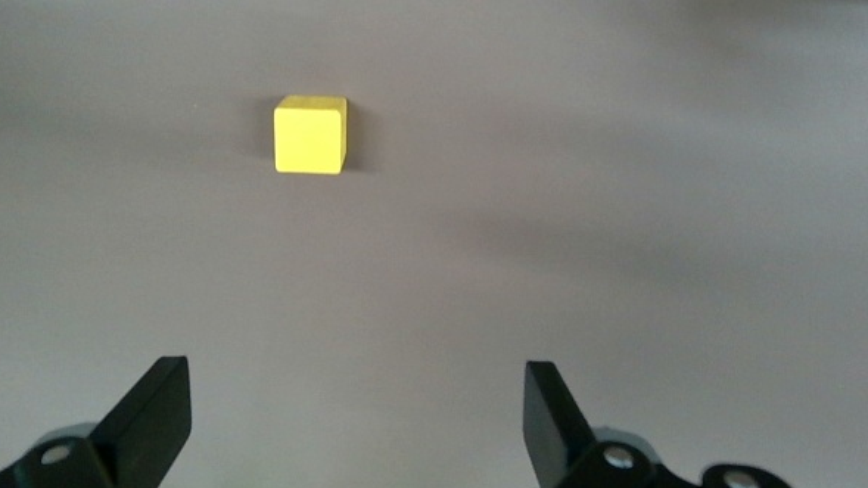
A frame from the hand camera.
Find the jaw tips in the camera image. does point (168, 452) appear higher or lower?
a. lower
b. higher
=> a.
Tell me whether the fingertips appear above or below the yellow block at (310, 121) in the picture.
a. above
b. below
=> b.
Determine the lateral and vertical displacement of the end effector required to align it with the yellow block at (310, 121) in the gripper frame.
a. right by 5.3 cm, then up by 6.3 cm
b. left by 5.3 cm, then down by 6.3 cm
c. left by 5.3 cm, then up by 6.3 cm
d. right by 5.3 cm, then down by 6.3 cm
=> c.
